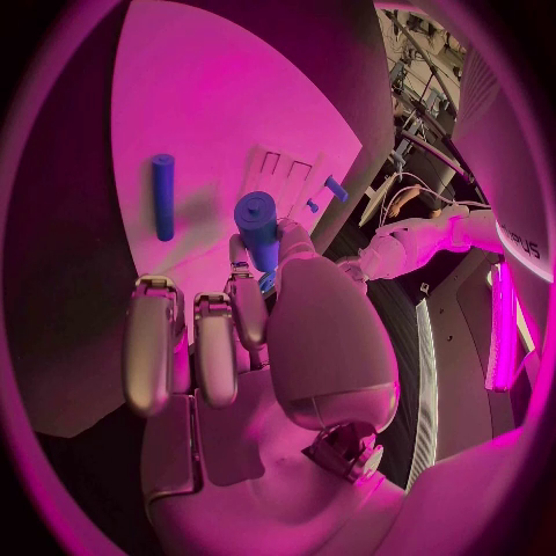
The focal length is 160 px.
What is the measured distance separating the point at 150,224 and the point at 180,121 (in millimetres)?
65

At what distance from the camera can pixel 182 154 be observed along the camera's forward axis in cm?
8.3

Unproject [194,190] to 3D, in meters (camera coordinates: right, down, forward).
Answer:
(-0.064, -0.055, 0.108)

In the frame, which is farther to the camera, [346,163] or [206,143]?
[346,163]

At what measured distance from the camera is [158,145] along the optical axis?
67 millimetres

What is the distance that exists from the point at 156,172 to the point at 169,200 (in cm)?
1.8

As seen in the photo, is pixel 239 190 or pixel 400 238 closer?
pixel 239 190

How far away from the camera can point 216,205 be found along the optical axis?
0.135 meters

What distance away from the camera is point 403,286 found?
226.4cm

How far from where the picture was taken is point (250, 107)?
0.092 meters

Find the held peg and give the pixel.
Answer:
(258, 226)

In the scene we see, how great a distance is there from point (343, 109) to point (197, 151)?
19.8 centimetres

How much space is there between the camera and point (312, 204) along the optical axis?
249mm

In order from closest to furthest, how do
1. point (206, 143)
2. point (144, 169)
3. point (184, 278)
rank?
point (144, 169)
point (206, 143)
point (184, 278)

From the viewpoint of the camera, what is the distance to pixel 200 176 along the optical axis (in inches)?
4.13

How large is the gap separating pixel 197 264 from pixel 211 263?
20mm

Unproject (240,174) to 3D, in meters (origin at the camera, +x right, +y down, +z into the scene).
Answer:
(-0.031, -0.076, 0.130)

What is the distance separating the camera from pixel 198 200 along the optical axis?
0.118 metres

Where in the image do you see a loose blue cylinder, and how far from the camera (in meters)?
(163,197), 0.079 meters
